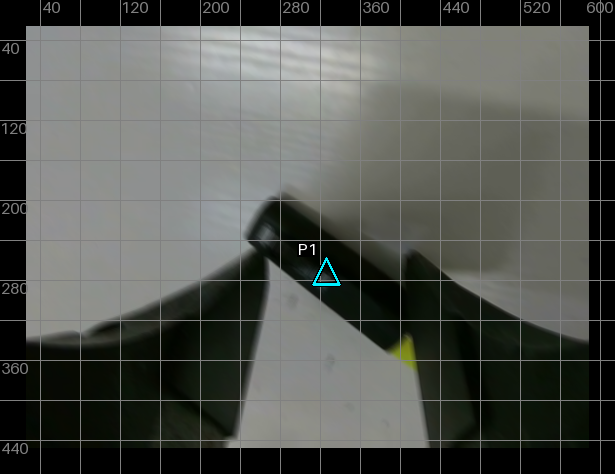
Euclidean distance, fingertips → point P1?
0.8cm
